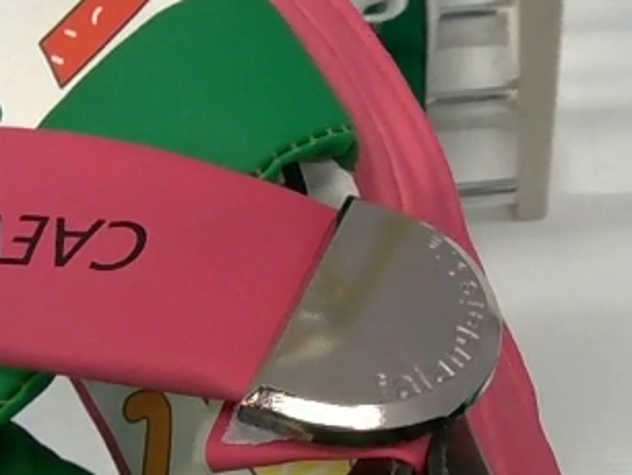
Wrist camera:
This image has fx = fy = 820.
[INFO] depth at point (480, 149): 45.4 centimeters
[INFO] point (246, 1) depth from viewpoint: 17.2 centimeters
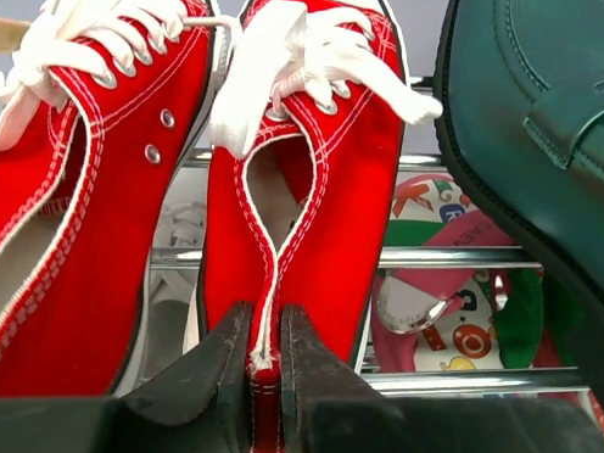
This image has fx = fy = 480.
[INFO] depth at point (395, 291): 32.1 centimeters
[INFO] point (46, 72) depth from viewpoint: 14.7 centimeters
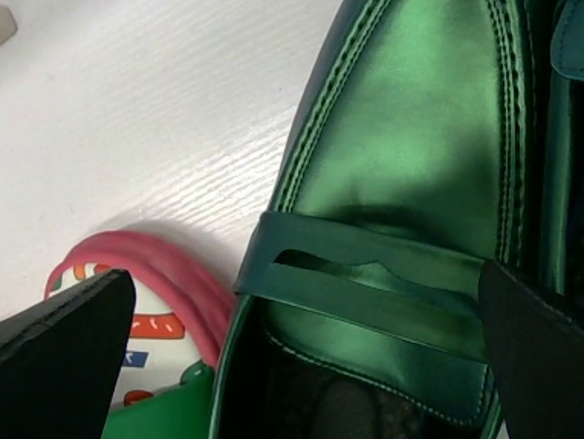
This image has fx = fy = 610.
[INFO] depth at point (431, 115): 18.5 centimeters
[INFO] point (71, 205) depth from viewpoint: 31.3 centimeters
